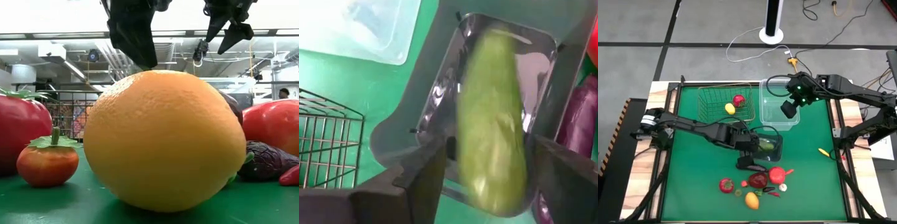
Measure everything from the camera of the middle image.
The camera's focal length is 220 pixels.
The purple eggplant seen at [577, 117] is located 134 millimetres from the end effector's fingertips.
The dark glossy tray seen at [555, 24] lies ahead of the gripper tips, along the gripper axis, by 140 millimetres.
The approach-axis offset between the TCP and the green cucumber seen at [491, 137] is 33 millimetres.
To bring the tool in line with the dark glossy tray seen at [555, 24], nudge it right.
